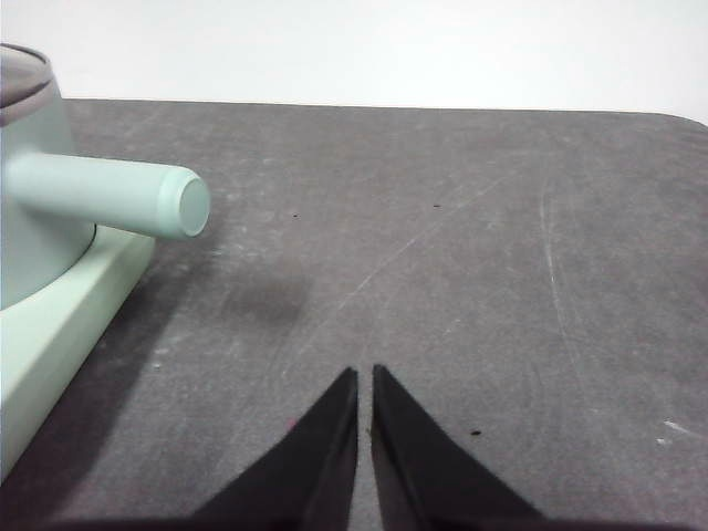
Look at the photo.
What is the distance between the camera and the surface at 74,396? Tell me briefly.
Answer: Approximately 25.9 centimetres.
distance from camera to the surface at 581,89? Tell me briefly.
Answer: Around 65.3 centimetres.
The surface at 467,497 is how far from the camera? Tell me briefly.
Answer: Approximately 7.0 centimetres.
